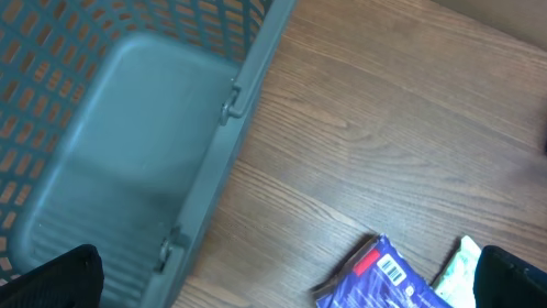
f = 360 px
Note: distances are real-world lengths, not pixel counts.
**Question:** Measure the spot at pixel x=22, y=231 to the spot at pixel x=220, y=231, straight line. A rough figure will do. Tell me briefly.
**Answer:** 258 millimetres or so.

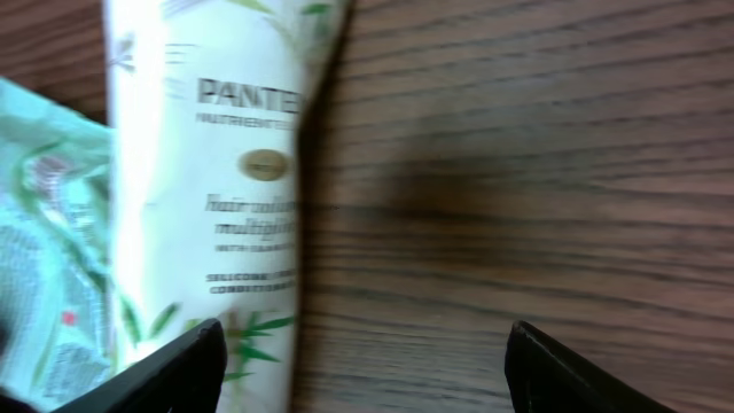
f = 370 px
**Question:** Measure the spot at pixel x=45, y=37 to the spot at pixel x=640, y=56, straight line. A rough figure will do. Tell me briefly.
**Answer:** 232 millimetres or so.

